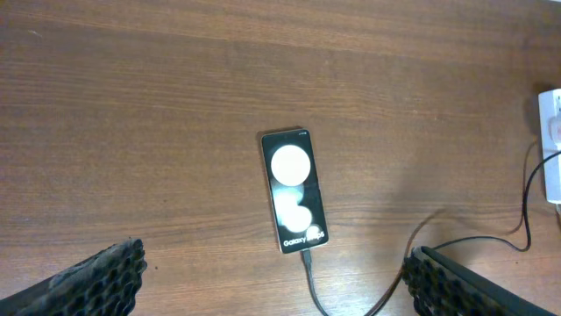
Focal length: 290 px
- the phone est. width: 7.0 cm
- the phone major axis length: 16.4 cm
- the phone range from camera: 39.5 cm
